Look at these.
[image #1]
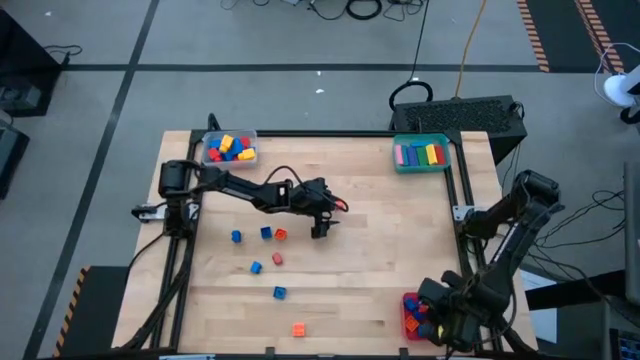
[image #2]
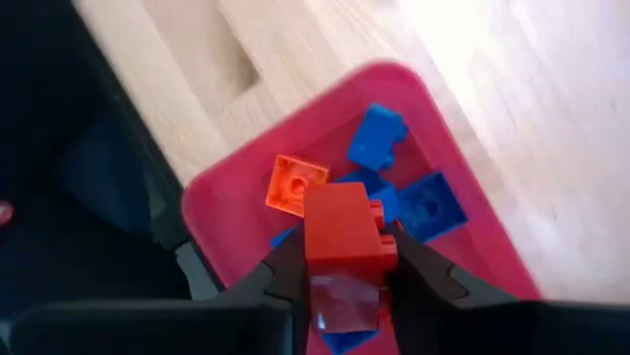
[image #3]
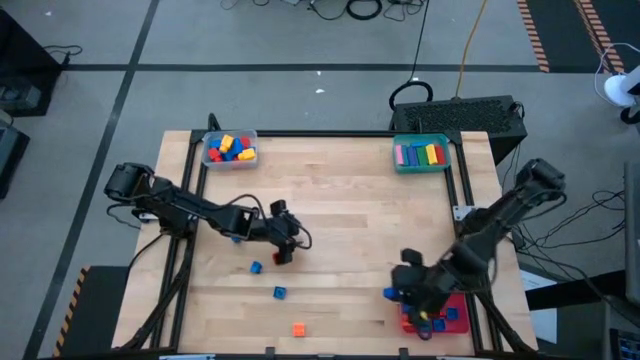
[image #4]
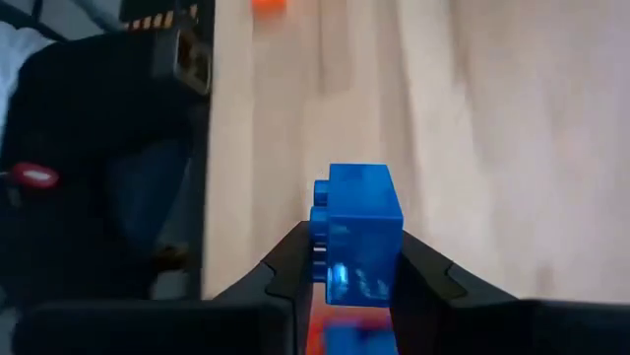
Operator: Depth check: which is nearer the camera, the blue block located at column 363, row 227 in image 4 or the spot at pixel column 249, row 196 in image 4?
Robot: The blue block located at column 363, row 227 in image 4
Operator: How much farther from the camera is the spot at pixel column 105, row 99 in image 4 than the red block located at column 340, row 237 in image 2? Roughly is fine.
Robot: 20 inches
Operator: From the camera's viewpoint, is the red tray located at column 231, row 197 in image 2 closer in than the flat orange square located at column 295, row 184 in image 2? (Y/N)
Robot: N
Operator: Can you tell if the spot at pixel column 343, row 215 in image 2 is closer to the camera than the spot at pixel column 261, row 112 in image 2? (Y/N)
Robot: Y
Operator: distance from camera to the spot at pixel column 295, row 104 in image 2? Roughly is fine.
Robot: Approx. 8 inches
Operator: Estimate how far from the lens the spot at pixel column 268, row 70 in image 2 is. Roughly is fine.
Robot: Approx. 8 inches
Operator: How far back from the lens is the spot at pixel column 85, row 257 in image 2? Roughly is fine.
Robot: Approx. 22 inches
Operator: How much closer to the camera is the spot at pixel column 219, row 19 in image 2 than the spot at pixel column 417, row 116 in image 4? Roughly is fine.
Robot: 2 inches
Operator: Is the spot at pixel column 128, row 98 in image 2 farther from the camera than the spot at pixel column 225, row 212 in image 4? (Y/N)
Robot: N
